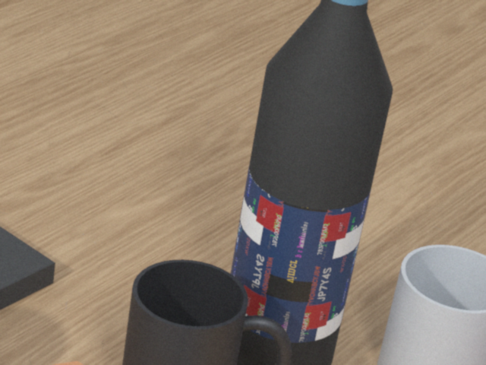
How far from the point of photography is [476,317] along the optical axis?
3.441 feet

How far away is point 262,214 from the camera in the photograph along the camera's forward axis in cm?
103.4

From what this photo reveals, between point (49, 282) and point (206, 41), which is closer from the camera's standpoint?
point (49, 282)

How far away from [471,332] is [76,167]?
419 millimetres

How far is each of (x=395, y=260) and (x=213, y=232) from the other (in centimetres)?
15.6

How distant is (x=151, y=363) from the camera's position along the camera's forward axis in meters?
0.99

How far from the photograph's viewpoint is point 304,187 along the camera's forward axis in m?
1.01

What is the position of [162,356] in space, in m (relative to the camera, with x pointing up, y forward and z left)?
(-0.115, 0.985, 0.053)

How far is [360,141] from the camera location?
3.266 ft

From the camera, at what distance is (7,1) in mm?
1573

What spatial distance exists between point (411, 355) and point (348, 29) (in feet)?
0.83

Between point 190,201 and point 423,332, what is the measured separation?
0.30 meters

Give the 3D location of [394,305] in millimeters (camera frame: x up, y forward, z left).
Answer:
(-90, 1089, -111)

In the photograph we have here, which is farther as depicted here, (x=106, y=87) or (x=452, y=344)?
(x=106, y=87)

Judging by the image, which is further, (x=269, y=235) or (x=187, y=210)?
(x=187, y=210)

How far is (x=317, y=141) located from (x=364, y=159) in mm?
40

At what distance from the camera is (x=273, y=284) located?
105.2cm

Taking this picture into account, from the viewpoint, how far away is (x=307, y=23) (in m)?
0.99

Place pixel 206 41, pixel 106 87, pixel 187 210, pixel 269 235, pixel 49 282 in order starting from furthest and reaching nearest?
pixel 206 41 → pixel 106 87 → pixel 187 210 → pixel 49 282 → pixel 269 235

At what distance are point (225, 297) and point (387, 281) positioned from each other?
0.24 metres

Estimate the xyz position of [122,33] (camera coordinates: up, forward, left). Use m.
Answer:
(0.155, 1.549, 0.125)

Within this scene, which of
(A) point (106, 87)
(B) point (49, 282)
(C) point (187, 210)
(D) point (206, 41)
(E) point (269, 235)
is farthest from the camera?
(D) point (206, 41)

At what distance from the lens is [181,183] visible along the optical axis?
131.5 cm
